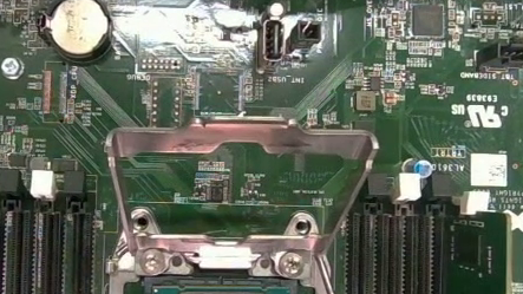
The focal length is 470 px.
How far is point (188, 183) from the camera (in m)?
0.163
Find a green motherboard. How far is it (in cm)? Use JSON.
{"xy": [449, 66], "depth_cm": 16.7}
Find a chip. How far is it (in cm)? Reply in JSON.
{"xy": [427, 19], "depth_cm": 16.7}
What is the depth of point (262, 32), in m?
0.155
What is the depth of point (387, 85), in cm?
16.6
